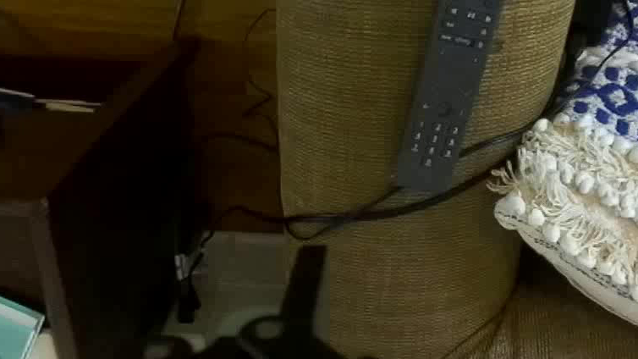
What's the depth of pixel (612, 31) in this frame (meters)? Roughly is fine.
That's 0.58 m.
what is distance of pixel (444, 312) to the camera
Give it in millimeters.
I'd estimate 567 mm.
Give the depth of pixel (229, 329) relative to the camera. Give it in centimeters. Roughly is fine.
Depth: 104 cm.
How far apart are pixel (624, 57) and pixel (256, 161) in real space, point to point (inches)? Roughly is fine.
Just about 31 in.
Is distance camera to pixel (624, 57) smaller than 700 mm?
Yep
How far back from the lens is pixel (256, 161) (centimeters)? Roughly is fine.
I'd estimate 124 cm.
